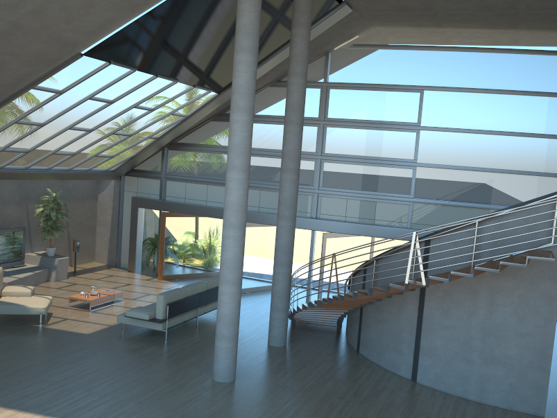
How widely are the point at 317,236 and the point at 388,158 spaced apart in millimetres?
16412

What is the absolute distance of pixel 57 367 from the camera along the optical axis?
10.3 m

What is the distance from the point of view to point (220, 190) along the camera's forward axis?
56.5 feet

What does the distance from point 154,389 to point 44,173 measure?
8.38 meters

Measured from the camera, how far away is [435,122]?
48.9 ft

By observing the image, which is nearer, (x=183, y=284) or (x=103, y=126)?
(x=103, y=126)

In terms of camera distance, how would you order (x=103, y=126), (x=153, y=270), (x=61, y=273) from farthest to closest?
1. (x=153, y=270)
2. (x=61, y=273)
3. (x=103, y=126)

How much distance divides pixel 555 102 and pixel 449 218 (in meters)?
3.64

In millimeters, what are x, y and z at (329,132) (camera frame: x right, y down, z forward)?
(1319, -1953, 15778)

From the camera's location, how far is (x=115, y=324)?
13043 mm

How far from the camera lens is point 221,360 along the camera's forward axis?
1004 centimetres

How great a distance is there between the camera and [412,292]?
10745 millimetres

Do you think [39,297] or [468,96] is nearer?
[39,297]

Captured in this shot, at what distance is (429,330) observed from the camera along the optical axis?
34.3 ft

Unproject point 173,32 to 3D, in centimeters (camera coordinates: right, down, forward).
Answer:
(-188, -319, 1127)

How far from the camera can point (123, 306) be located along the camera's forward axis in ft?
47.9

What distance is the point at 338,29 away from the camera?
14439 mm

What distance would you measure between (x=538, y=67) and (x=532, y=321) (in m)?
7.33

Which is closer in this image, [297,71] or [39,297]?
[297,71]

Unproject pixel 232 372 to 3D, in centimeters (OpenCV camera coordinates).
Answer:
(-75, 270, 1012)

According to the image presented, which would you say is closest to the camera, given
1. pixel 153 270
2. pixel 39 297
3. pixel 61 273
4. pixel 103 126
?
pixel 39 297

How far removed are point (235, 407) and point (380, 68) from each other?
945 cm

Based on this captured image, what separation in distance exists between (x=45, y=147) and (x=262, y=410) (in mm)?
8670
